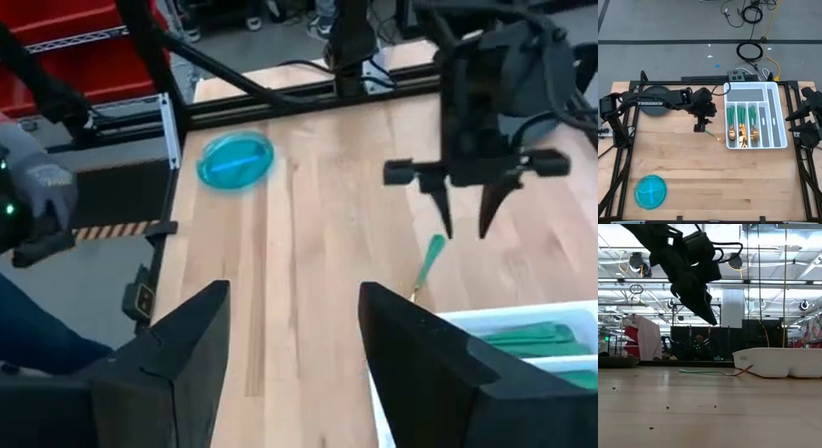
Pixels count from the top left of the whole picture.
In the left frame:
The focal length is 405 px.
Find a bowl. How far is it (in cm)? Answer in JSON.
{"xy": [235, 158], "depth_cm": 81.7}
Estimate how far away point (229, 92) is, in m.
0.94
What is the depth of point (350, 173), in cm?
72.6
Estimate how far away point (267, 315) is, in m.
0.60
